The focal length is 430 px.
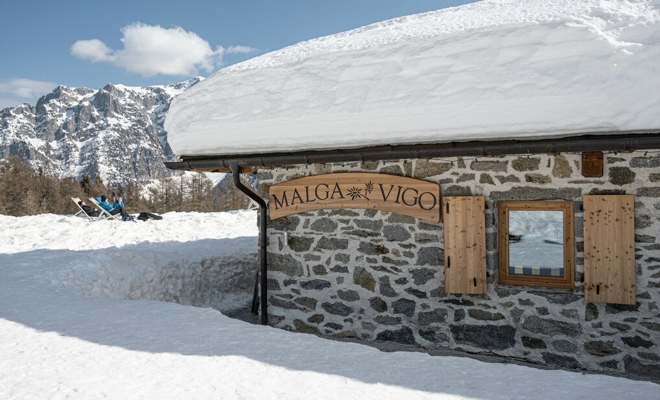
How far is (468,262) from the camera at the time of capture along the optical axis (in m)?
5.17

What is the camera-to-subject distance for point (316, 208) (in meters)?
5.93

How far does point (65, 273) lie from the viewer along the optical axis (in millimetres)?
6960

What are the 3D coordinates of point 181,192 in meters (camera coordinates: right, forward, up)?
(-14.69, 42.39, 0.78)

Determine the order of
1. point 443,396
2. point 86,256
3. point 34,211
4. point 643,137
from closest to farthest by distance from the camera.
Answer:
point 443,396 < point 643,137 < point 86,256 < point 34,211

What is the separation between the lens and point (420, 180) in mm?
5419

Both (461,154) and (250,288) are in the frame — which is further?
(250,288)

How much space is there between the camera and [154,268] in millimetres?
8113

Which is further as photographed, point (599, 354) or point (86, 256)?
point (86, 256)

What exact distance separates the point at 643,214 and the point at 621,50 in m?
1.70

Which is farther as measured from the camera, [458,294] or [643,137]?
[458,294]

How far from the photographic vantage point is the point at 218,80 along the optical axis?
21.4 ft

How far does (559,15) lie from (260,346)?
4.89 metres

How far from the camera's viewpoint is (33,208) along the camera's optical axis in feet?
107

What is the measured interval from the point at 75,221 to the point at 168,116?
27.8 feet

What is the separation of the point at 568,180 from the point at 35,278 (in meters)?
7.68

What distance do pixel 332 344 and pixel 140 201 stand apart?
136 feet

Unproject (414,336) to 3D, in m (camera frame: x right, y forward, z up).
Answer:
(1.04, 5.49, -1.68)

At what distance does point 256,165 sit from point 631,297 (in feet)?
15.3

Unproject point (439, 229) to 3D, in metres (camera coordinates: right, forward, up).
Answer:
(1.33, 5.37, -0.35)

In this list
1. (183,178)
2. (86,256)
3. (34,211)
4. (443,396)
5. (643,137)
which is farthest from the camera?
(183,178)

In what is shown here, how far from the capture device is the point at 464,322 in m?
5.29

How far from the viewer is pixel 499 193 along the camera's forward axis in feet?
16.9
